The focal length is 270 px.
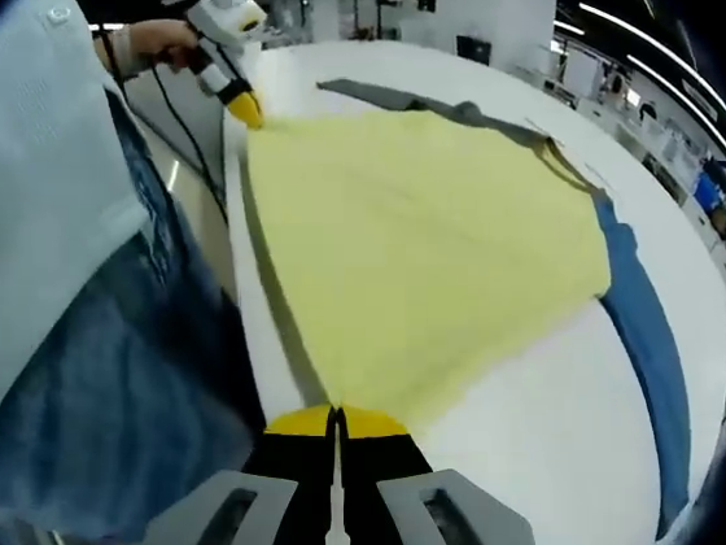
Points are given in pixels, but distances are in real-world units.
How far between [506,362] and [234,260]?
199 millimetres

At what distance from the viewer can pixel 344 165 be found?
250 millimetres

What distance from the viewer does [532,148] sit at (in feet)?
1.08

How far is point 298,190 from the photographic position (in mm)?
222

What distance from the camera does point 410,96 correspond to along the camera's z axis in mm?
437

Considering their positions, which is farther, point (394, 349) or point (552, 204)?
point (552, 204)

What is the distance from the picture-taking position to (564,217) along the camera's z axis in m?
0.23

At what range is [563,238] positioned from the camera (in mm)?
207

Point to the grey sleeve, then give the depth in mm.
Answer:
[383,95], 435 mm

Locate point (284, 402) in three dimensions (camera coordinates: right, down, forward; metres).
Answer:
(-0.041, 0.069, 0.130)

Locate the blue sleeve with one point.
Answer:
(655,352)

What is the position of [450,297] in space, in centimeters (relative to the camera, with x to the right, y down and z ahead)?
(5.3, 1.5, 16.1)

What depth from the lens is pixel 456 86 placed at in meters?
0.56

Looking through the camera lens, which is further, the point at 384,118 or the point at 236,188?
the point at 384,118

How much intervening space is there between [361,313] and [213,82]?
279 millimetres

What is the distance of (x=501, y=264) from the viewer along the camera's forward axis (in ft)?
0.58

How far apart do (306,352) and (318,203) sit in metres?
0.12

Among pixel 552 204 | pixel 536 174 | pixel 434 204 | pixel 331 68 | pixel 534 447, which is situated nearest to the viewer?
pixel 534 447

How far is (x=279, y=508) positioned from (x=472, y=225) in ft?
0.69

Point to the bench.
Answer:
(552, 443)
